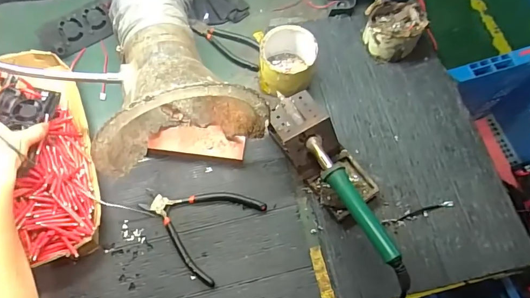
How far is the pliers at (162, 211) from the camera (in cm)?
52.2
